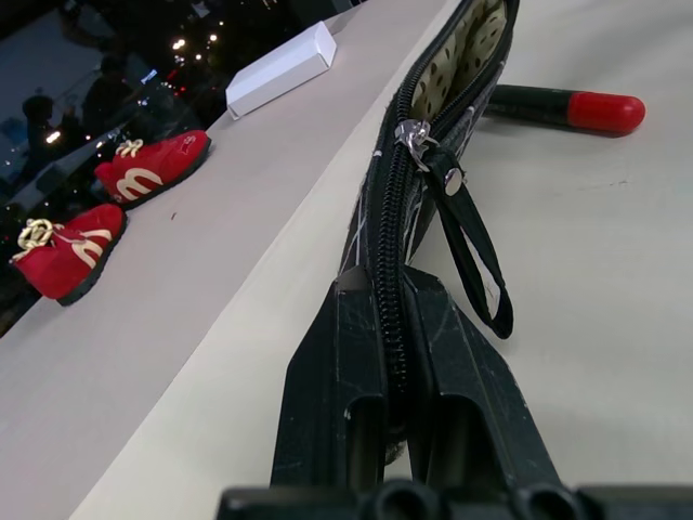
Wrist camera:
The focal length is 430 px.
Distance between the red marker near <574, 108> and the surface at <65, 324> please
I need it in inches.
18.6 in
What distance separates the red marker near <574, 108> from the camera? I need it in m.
0.221 m
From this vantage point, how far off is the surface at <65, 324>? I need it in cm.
42.8 cm
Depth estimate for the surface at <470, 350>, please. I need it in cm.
6.8 cm
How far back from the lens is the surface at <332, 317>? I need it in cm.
7.3 cm
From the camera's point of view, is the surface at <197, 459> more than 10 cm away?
yes
